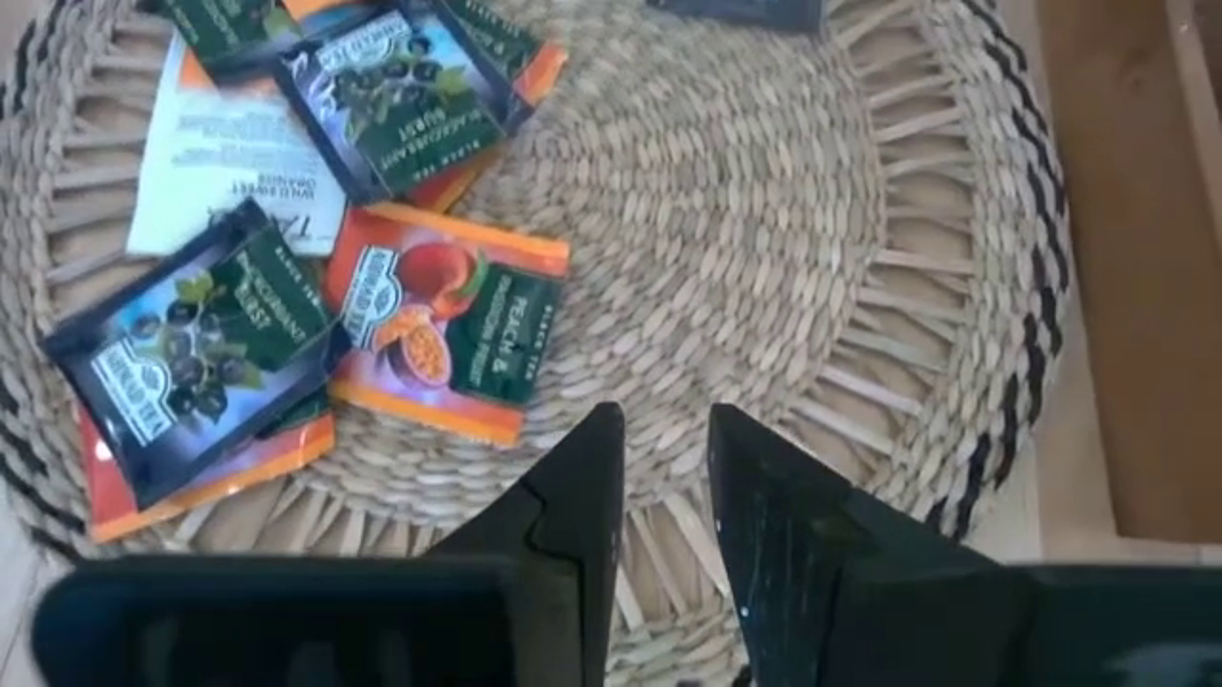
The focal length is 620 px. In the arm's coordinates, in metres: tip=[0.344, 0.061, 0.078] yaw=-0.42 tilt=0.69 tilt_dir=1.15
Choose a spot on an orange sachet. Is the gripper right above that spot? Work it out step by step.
Orange sachet: at (443, 304)
Where the gripper would land: (647, 492)
Offset right in the image ≈ -0.063 m
Offset up in the image ≈ 0.056 m
Image right, in the arm's axes = (cos(yaw), sin(yaw)) = (cos(-0.42), sin(-0.42)) = (0.913, -0.408)
Image up, in the arm's axes = (-sin(yaw), cos(yaw)) = (0.408, 0.913)
Move = offset right × image right + offset up × image up = -0.063 × (0.913, -0.408) + 0.056 × (0.408, 0.913) = (-0.035, 0.077) m
Target = tip + move = (0.344, 0.061) + (-0.035, 0.077) = (0.309, 0.138) m
Distance to move = √((-0.035)² + 0.077²) = 0.085 m
Lined up (within 0.02 m)? 0.085 ≥ 0.02, so no
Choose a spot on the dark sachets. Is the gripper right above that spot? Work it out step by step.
Dark sachets: at (392, 86)
Where the gripper would land: (647, 492)
Offset right in the image ≈ -0.085 m
Offset up in the image ≈ 0.132 m
Image right, in the arm's axes = (cos(yaw), sin(yaw)) = (cos(-0.42), sin(-0.42)) = (0.913, -0.408)
Image up, in the arm's axes = (-sin(yaw), cos(yaw)) = (0.408, 0.913)
Move = offset right × image right + offset up × image up = -0.085 × (0.913, -0.408) + 0.132 × (0.408, 0.913) = (-0.024, 0.155) m
Target = tip + move = (0.344, 0.061) + (-0.024, 0.155) = (0.320, 0.216) m
Distance to move = √((-0.024)² + 0.155²) = 0.157 m
Lined up (within 0.02 m)? 0.157 ≥ 0.02, so no
